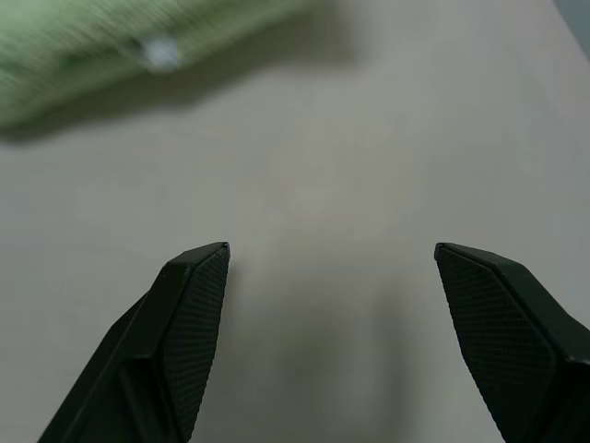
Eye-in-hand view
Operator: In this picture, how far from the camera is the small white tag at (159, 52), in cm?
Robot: 11.6
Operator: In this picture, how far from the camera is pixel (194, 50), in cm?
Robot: 12.3
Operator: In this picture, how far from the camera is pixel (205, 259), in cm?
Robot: 8.3
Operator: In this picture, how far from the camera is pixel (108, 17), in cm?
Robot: 10.9
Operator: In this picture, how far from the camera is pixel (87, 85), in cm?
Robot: 11.2
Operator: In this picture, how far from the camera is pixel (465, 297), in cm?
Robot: 8.7
